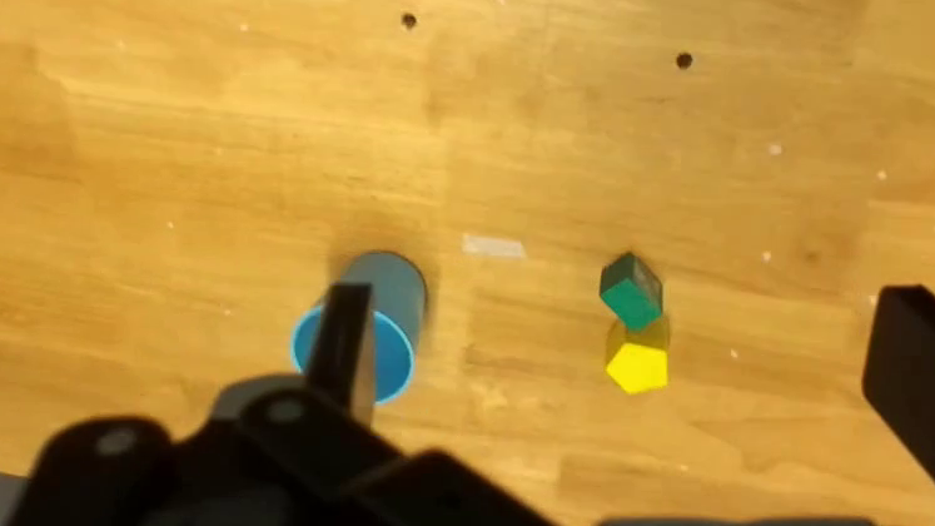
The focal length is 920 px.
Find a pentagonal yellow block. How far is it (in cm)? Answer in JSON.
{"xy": [636, 347], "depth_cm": 56.5}
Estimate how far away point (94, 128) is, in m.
0.610
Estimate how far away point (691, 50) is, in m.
0.508
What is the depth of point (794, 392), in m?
0.598
